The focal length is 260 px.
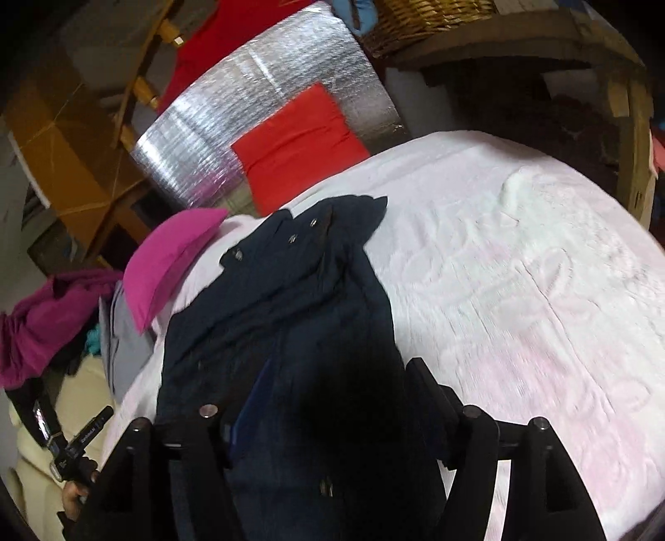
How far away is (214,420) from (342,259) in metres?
0.221

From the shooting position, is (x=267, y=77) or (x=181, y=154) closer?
(x=267, y=77)

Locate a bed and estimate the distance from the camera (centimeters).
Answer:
[519, 258], 21.2 centimeters

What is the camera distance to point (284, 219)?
46.9 cm

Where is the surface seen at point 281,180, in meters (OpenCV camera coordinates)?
(-0.166, -0.335, 0.704)

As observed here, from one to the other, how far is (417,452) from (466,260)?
0.197 m

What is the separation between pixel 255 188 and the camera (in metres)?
0.751

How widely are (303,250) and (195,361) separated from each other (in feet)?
0.842

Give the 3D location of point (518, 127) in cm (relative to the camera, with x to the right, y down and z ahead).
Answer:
(54.6, -49.2, 49.8)

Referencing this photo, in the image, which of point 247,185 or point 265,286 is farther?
point 247,185

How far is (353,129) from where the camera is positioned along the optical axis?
0.779 metres

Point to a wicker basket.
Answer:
(423,16)

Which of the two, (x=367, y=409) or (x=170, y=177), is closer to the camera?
(x=367, y=409)

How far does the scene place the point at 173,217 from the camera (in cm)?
62.1

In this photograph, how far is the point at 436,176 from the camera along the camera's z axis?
373 mm

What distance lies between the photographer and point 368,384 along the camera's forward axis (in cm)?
19.8

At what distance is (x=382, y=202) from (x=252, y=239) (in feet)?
0.820

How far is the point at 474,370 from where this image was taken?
0.586 ft

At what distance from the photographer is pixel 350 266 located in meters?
0.266

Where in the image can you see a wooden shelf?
(540, 45)
